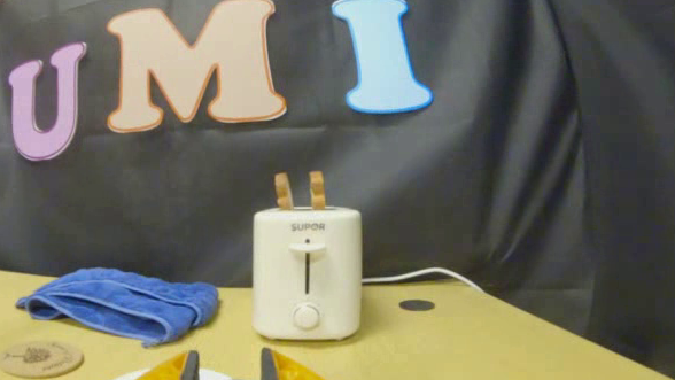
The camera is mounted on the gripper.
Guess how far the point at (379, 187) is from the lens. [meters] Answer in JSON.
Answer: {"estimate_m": 0.724}
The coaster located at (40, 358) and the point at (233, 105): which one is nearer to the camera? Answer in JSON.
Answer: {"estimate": "coaster located at (40, 358)"}
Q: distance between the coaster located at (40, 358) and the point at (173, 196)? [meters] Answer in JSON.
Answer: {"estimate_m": 0.495}
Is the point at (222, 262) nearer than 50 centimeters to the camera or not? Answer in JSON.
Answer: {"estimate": false}
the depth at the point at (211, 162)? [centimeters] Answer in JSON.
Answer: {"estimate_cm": 72.3}
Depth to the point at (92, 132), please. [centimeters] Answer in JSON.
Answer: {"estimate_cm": 66.7}
